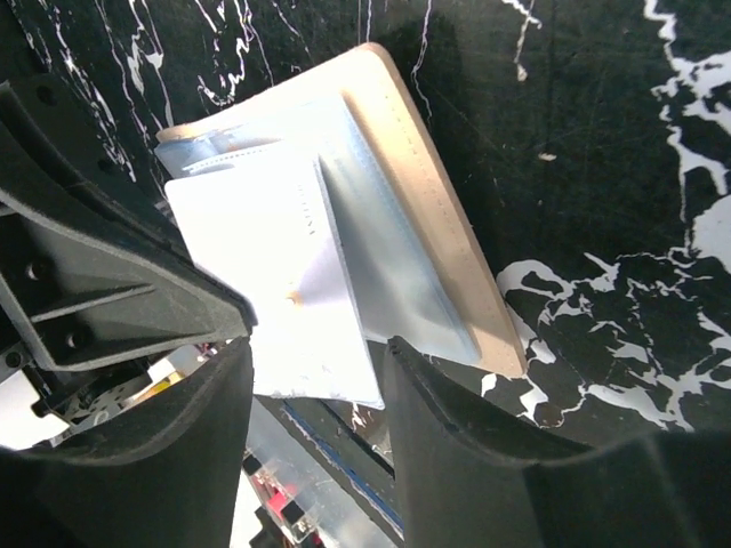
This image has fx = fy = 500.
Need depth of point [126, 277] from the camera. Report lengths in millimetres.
The depth is 163 millimeters.

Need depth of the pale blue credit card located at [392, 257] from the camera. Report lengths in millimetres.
The depth is 148 millimeters.

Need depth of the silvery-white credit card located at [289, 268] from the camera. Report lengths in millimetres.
The depth is 153 millimeters.

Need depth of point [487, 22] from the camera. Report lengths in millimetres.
The depth is 97 millimeters.

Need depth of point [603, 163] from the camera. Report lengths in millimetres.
The depth is 98 millimeters.

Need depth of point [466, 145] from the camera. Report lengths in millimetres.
The depth is 118 millimeters.

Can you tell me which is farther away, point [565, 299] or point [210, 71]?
The farther one is point [210, 71].

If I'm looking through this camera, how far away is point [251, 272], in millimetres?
About 157 millimeters.

